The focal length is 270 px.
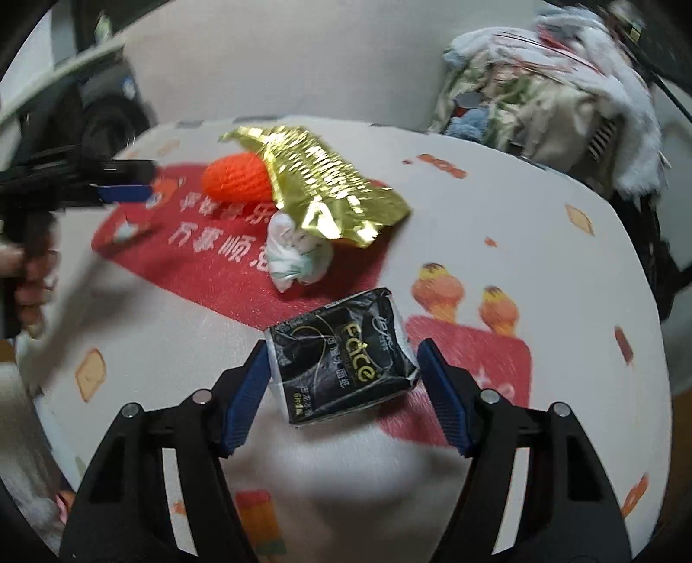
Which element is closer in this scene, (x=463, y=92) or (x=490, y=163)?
(x=490, y=163)

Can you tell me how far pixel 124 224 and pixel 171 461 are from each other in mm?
284

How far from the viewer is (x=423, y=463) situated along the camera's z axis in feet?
0.366

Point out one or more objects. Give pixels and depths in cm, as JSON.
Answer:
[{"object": "gold foil wrapper", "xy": [329, 182], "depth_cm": 16.3}, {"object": "tabletop", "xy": [541, 242], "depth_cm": 20.2}, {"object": "black packet", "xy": [342, 357], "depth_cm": 10.8}, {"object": "crumpled white wad", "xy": [296, 255], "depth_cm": 16.0}]

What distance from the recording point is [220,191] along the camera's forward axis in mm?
213

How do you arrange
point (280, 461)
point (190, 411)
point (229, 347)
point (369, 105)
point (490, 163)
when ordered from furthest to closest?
point (369, 105) → point (490, 163) → point (229, 347) → point (280, 461) → point (190, 411)

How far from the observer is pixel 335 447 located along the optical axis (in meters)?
0.120

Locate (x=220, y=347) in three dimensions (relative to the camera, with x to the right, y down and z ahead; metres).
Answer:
(-0.082, 0.046, 0.156)

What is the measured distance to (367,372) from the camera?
0.105 m

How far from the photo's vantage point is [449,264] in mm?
189

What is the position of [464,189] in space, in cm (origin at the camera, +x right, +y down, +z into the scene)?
(12.3, -9.2, 24.7)

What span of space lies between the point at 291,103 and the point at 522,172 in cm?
96.6

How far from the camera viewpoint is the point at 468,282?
0.587 feet

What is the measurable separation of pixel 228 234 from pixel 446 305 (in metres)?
0.187

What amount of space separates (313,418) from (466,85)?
37.65 inches

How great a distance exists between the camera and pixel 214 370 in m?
0.146

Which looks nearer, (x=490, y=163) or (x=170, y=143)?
(x=490, y=163)

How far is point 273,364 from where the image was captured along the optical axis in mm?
108
